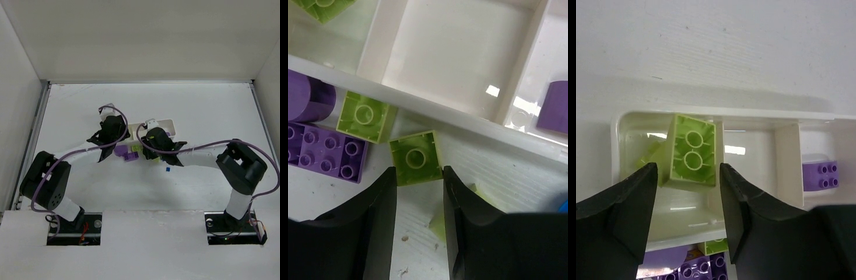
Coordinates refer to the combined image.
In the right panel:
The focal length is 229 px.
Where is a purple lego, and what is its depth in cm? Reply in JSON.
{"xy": [820, 172], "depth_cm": 26.1}
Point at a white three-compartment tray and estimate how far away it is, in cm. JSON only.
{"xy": [745, 112], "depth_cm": 18.7}
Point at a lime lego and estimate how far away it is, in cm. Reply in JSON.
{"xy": [692, 152], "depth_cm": 14.4}
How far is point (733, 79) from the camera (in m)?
0.254
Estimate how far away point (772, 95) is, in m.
0.272
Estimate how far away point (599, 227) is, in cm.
6.3
